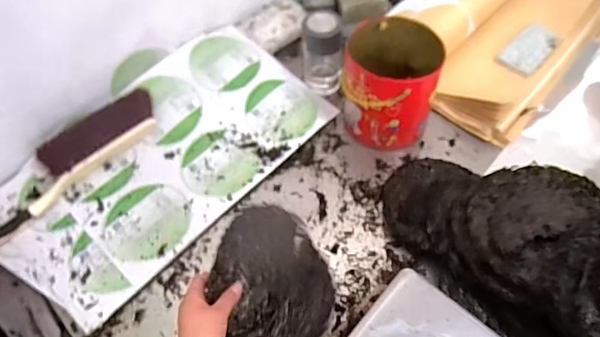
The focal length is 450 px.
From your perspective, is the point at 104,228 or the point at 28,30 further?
the point at 104,228

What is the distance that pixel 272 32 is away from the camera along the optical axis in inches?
38.01

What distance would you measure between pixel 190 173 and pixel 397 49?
1.444 ft

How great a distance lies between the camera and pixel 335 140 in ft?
2.809

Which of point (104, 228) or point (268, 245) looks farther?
point (104, 228)

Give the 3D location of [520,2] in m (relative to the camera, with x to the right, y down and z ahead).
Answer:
(0.510, -0.382, 1.001)

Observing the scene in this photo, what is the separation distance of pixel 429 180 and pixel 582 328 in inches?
12.80

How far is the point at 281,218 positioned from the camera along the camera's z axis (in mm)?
659

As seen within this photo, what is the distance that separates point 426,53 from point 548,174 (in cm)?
29.6

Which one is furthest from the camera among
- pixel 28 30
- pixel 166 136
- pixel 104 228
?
pixel 166 136

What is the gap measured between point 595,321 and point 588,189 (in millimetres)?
201

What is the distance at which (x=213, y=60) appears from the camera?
0.902m

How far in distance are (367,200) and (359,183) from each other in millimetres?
36

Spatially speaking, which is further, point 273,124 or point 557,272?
point 273,124

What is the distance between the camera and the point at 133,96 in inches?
32.27

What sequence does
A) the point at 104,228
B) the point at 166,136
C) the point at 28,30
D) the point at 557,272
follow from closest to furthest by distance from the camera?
1. the point at 557,272
2. the point at 28,30
3. the point at 104,228
4. the point at 166,136

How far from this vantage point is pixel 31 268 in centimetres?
73.2

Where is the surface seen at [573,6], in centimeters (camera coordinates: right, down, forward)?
(62.4, -36.9, 98.4)

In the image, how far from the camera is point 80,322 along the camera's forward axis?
688 millimetres

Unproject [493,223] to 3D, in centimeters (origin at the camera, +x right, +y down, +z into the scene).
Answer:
(27.8, 7.8, 63.4)

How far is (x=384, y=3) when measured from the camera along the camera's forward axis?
3.171 ft

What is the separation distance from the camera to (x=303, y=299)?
2.110ft

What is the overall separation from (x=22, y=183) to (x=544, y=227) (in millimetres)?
829
